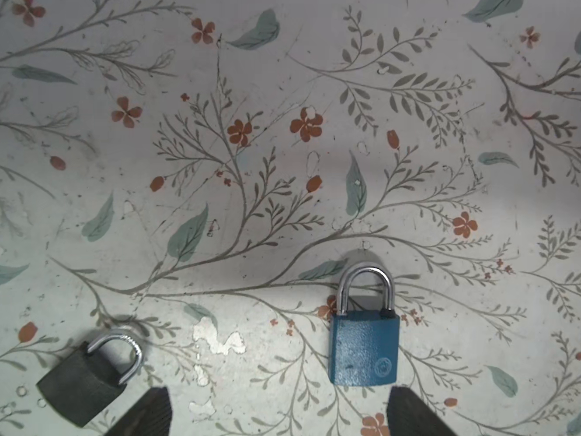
Q: Assuming x increases rightward, does the small dark padlock at (81, 386) have a smaller x-coordinate than the image's centre pixel?
[a] no [b] yes
A: [b]
Q: Would the small dark padlock at (81, 386) survive a crop that discards the right half of the image?
[a] yes [b] no
A: [a]
Q: If the camera image were accidentally flipped horizontally once, which side of the gripper would the blue padlock at (366, 330) be on, right or left?
[a] left [b] right
A: [a]
